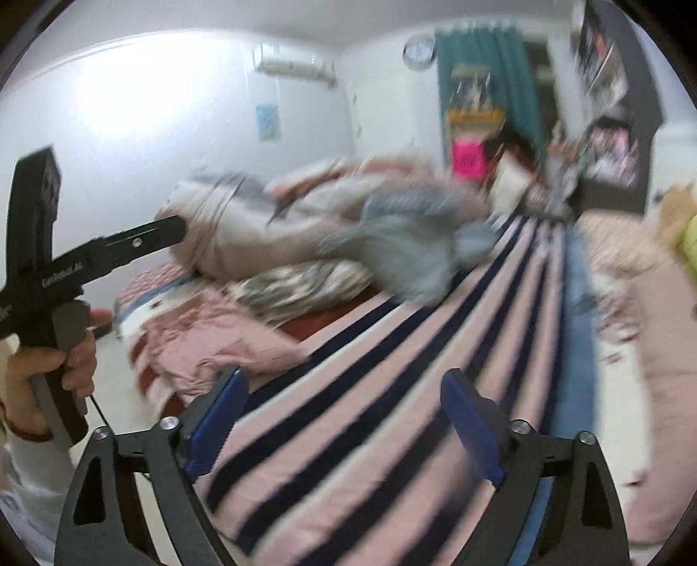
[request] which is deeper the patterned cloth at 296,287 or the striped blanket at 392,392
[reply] the patterned cloth
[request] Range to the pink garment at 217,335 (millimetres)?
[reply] 387 millimetres
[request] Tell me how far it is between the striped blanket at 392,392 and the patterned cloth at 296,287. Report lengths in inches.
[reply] 11.4 inches
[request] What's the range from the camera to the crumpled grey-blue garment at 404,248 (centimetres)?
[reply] 53.6 centimetres
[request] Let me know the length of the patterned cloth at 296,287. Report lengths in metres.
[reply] 0.253 metres
